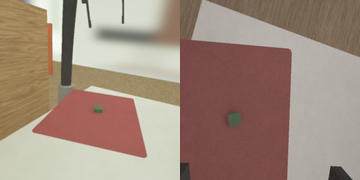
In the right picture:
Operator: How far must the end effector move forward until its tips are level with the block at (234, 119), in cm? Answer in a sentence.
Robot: For the fingertips to be even with the block at (234, 119), the arm must advance 28.4cm.
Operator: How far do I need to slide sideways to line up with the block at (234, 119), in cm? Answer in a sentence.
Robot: Relative to the jaws, the side-to-side position of the block at (234, 119) is 4.8cm to the left.
